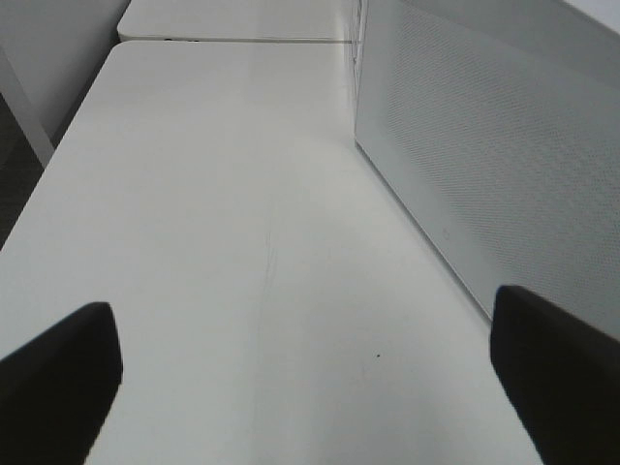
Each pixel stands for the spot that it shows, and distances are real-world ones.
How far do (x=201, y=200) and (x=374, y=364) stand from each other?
235 mm

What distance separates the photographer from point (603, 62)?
23.1cm

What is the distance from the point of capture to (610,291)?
10.54 inches

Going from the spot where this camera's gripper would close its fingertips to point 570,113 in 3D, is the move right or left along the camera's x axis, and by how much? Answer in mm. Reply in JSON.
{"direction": "right", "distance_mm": 140}

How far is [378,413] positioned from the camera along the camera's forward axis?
0.34 metres

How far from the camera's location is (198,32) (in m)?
0.71

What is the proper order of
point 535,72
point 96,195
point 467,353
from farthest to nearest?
point 96,195 → point 467,353 → point 535,72

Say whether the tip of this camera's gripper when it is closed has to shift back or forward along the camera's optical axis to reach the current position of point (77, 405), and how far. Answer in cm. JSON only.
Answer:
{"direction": "back", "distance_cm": 2.0}

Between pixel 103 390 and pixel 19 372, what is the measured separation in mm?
29

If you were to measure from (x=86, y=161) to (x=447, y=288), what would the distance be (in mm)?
396

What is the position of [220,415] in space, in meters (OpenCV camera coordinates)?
(-0.062, 0.145, 0.342)

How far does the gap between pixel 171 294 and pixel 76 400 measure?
0.32 metres

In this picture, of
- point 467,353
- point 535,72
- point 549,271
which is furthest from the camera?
point 467,353

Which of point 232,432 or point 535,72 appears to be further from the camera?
point 232,432

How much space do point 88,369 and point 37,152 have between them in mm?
577

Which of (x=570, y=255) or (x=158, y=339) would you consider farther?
(x=158, y=339)

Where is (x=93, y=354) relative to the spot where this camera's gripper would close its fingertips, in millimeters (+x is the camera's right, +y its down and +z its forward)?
(-48, 0, -14)

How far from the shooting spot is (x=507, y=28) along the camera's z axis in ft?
0.92

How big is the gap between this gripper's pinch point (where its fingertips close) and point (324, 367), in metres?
0.26

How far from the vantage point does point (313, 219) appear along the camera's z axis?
0.47m

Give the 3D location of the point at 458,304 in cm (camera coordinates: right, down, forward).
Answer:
(12.6, 7.8, 40.2)

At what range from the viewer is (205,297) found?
1.336 ft

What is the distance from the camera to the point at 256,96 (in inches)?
23.73

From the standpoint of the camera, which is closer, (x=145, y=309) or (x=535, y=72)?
(x=535, y=72)

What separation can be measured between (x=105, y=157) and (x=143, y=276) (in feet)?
0.58

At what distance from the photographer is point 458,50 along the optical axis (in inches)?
12.94

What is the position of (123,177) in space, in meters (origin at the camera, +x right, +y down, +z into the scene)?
(-0.195, -0.035, 0.506)
